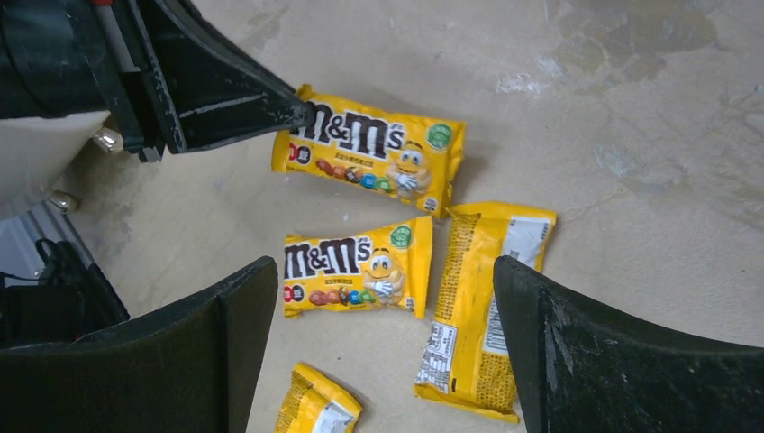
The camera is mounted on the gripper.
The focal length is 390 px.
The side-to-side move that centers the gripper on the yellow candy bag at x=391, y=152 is 3 millimetres right.
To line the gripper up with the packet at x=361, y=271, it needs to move 17 millimetres left.
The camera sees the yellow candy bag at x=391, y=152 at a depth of 244 millimetres.
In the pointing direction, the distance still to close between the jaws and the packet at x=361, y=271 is 57 millimetres.
